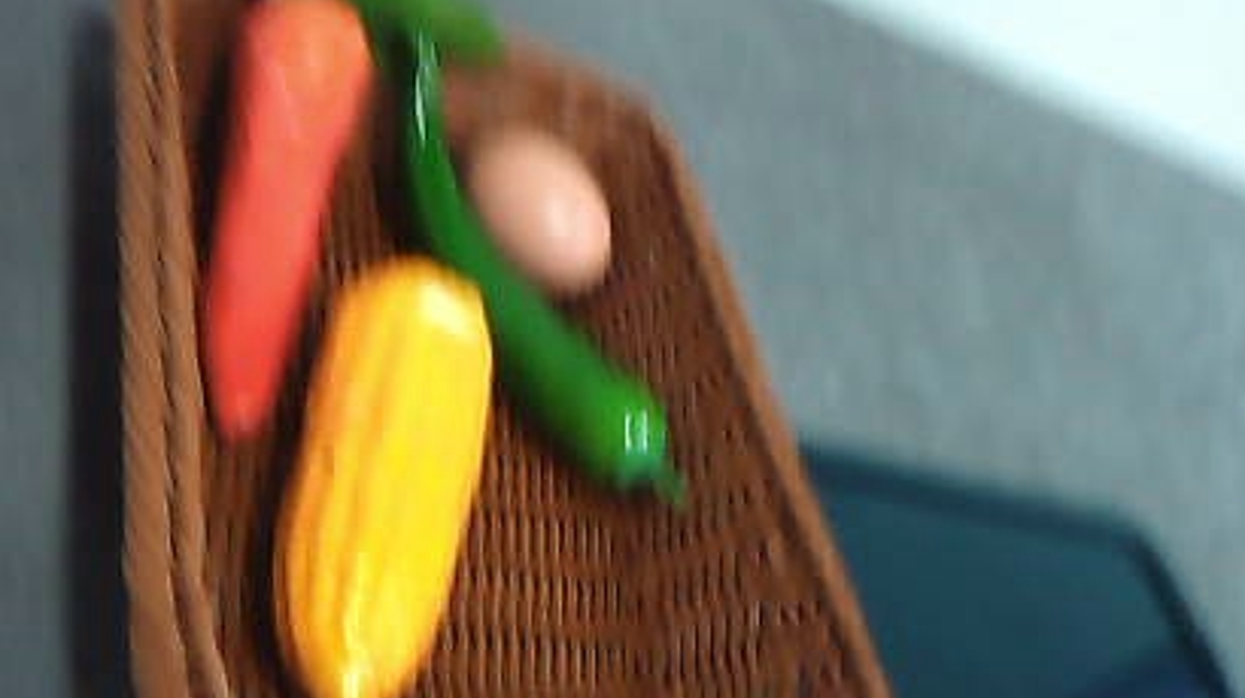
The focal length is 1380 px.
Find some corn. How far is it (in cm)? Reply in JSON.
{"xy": [384, 493], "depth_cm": 32.5}
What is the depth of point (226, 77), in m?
0.409
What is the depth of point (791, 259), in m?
0.620
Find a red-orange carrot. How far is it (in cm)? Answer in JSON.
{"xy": [277, 198], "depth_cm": 37.4}
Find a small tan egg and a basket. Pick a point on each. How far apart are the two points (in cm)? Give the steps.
Small tan egg: pixel (538, 210), depth: about 45.0 cm
Basket: pixel (730, 657), depth: about 38.9 cm
Offset in the image plane: about 15.0 cm
Depth offset = 45.0 - 38.9 = 6.1 cm
Total distance = sqrt(offset in the image plane^2 + depth offset^2) = sqrt(15.0^2 + 6.1^2) = 16.2 cm
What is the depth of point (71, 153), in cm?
41.7
